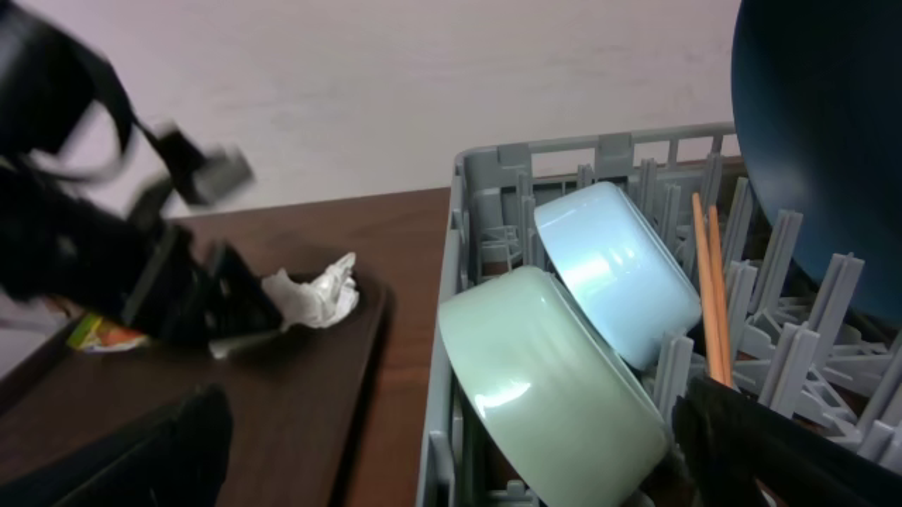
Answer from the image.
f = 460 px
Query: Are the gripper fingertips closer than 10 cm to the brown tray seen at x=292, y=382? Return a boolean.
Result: false
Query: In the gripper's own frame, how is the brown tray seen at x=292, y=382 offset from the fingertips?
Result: left by 11.6 cm, down by 15.7 cm and forward by 19.4 cm
